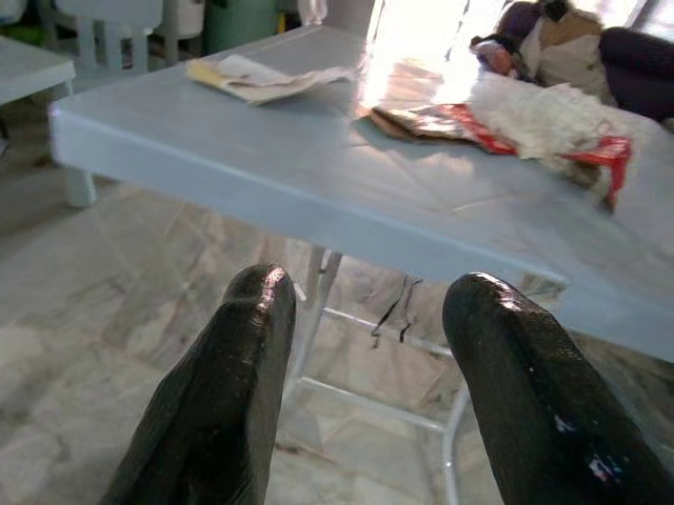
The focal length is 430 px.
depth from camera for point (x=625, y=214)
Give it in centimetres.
The camera is 38.0 cm from point (x=625, y=214).
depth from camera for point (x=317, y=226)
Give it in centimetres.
The camera is 30.1 cm from point (x=317, y=226).
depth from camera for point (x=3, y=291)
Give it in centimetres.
The camera is 102.4 cm from point (x=3, y=291).
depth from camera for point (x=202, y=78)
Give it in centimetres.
The camera is 40.8 cm from point (x=202, y=78).
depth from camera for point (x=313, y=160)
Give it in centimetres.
The camera is 32.9 cm from point (x=313, y=160).
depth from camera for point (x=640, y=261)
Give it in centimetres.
The camera is 31.2 cm from point (x=640, y=261).
